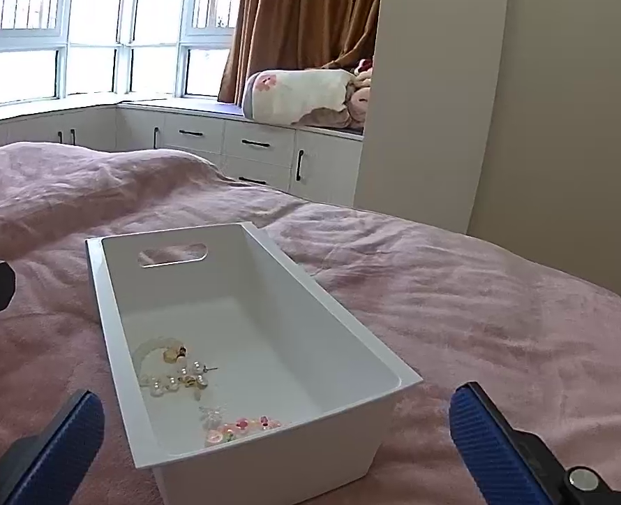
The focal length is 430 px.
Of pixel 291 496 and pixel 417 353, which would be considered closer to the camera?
pixel 291 496

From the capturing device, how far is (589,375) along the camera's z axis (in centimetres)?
42.0

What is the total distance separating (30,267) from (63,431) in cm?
47.5

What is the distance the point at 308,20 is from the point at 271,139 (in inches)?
32.15

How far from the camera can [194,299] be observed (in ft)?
1.614

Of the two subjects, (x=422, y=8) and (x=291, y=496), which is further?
(x=422, y=8)

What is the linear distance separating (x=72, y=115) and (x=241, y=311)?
189.1 cm

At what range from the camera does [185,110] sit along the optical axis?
6.390 ft

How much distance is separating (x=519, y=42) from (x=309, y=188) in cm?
104.2

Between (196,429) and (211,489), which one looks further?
(196,429)

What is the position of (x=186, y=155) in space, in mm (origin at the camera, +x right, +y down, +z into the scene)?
(-276, -220, 919)

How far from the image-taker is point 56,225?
56.7 cm

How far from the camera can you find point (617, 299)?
64.7cm

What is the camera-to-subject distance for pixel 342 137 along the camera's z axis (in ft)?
5.448

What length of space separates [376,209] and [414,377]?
114.7 centimetres

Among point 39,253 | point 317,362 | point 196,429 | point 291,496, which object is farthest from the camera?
point 39,253

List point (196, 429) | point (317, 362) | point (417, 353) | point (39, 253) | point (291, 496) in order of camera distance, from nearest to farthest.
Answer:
point (291, 496) < point (196, 429) < point (317, 362) < point (417, 353) < point (39, 253)

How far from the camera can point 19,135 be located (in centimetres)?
156.2

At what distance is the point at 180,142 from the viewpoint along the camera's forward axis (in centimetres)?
200.0

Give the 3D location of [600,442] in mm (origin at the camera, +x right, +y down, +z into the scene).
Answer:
(285, 178, 314)

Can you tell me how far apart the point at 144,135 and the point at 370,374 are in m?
2.106

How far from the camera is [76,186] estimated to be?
65.6 cm

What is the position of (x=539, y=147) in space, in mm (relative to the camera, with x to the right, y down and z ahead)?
(708, -325, 1156)
